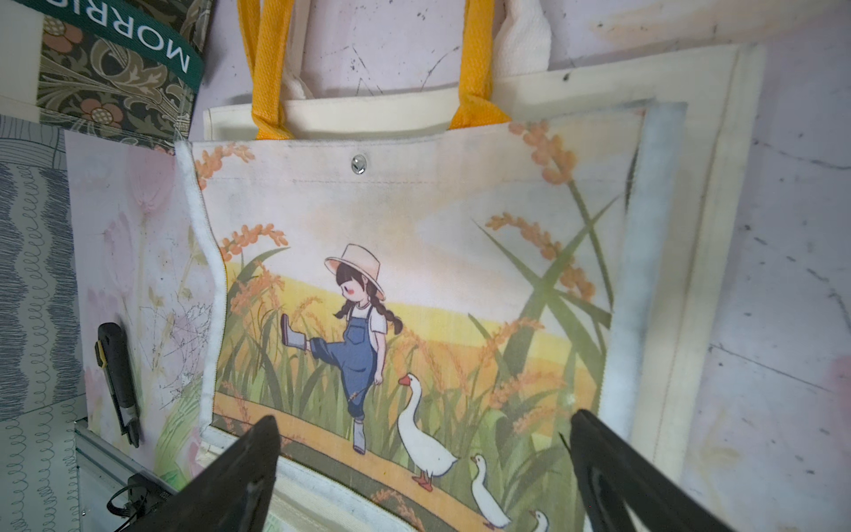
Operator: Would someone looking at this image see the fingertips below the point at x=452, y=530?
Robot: No.
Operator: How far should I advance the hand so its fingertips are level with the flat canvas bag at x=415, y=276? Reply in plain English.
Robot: Projected onto the approach axis, the distance from the fingertips to the flat canvas bag at x=415, y=276 comes to 10 centimetres.
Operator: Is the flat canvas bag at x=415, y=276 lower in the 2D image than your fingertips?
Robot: No.
